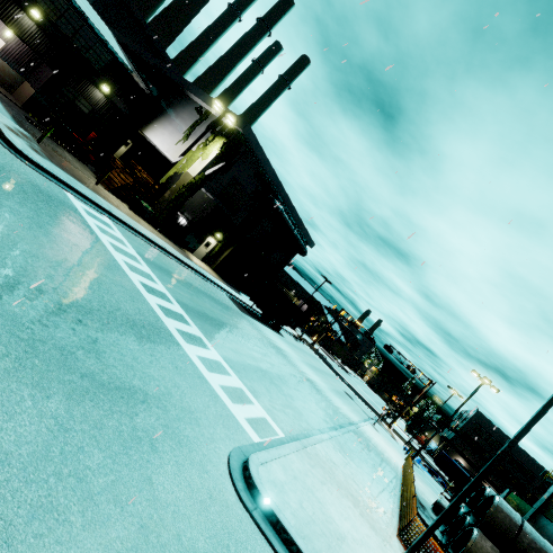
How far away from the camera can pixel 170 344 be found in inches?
454

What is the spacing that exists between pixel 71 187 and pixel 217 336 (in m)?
10.1

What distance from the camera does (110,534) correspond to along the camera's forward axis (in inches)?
178

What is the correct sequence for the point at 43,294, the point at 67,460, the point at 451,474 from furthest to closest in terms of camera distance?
the point at 451,474 → the point at 43,294 → the point at 67,460

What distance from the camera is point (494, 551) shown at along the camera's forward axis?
15.2 metres

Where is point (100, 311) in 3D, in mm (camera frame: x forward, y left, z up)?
(9536, 4592, -928)

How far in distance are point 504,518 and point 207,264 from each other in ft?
96.2

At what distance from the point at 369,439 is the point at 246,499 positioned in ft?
71.4

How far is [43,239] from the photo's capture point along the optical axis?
10.5 meters

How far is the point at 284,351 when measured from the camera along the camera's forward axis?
31.1 meters

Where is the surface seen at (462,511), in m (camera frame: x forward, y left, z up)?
(19.29, -10.20, -12.93)

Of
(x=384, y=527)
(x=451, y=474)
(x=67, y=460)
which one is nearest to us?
(x=67, y=460)

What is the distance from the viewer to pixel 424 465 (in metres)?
42.9

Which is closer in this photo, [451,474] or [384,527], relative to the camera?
[384,527]

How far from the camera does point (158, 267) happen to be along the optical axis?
19.3 metres

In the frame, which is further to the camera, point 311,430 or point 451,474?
point 451,474

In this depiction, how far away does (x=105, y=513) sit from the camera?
4.71m

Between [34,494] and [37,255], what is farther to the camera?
[37,255]

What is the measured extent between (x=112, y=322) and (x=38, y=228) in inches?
161

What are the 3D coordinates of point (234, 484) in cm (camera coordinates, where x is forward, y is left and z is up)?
(756, 87, -441)

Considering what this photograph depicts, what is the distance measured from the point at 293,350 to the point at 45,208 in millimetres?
28245

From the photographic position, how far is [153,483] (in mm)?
5824

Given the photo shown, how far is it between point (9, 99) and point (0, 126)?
12.1 meters
